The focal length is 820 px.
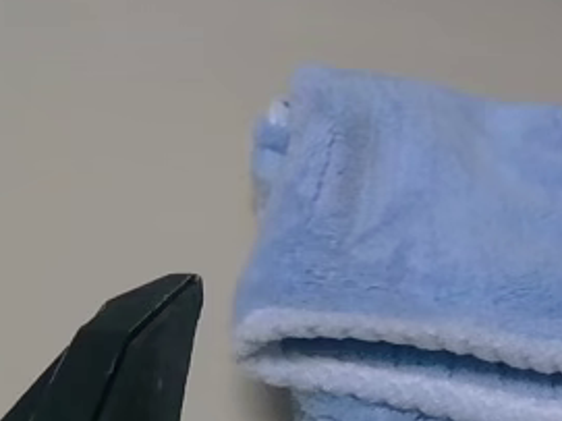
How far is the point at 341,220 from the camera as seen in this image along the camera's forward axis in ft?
0.698

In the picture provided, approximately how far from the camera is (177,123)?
328mm

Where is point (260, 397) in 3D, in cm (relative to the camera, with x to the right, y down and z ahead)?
(-0.5, 5.0, 21.7)

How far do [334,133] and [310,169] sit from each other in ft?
0.068

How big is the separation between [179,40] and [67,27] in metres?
0.051

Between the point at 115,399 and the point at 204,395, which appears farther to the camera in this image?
the point at 204,395

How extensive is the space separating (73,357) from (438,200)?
0.492ft

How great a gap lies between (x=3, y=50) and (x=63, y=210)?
0.115m

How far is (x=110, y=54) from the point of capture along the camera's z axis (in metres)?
0.365

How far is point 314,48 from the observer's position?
413 mm

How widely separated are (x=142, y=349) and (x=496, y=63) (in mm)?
382

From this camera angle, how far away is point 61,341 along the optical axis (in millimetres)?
220

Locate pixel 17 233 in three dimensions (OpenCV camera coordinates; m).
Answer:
(-0.080, 0.007, 0.254)

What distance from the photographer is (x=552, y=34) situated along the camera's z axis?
1.651 ft

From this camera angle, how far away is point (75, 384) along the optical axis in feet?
0.301

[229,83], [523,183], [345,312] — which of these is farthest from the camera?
[229,83]

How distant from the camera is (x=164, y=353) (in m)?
0.108

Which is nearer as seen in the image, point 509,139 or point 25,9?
point 509,139

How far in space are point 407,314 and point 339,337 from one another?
0.057ft

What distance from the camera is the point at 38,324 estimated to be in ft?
0.735

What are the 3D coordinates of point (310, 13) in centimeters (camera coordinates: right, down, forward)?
(1.7, -10.7, 45.4)

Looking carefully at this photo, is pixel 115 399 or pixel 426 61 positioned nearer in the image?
pixel 115 399

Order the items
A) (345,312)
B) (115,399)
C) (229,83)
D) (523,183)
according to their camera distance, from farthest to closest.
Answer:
1. (229,83)
2. (523,183)
3. (345,312)
4. (115,399)
